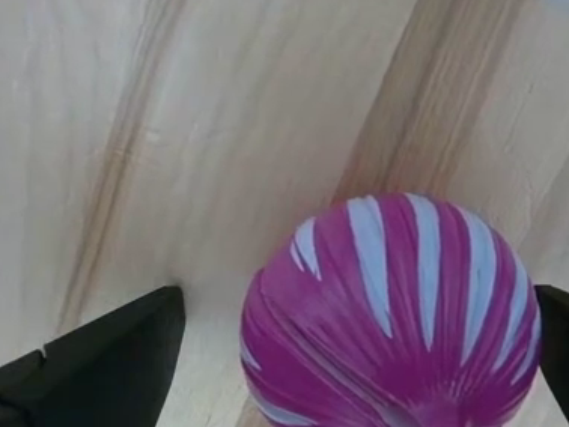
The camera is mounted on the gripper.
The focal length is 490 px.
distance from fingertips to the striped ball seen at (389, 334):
0.03 m
